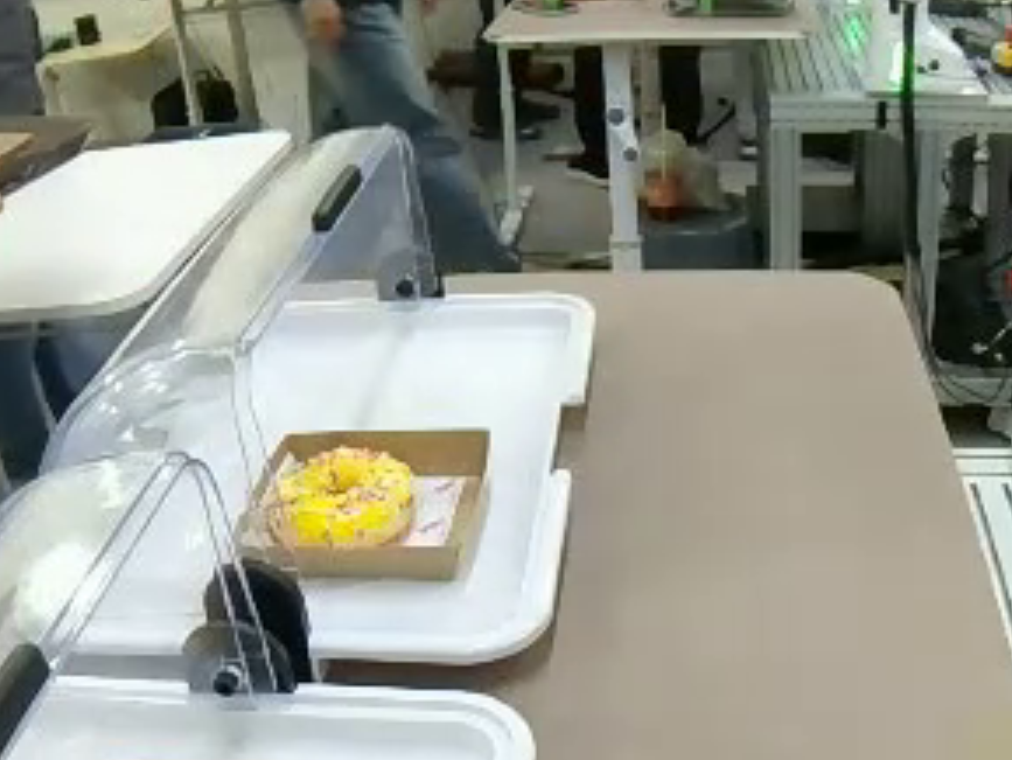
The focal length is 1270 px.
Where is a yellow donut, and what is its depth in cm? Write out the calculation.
Pixel: (351, 499)
Edges: (278, 499), (414, 499)
Span in the image = 414 - 278 = 136 px
True span ≈ 8.4 cm
Depth = focal length · true span / span in the image = 1270 · 8.4 / 136 = 78.4 cm
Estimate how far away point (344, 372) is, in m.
0.969
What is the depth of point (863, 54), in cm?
241.1
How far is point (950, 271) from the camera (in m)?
2.601
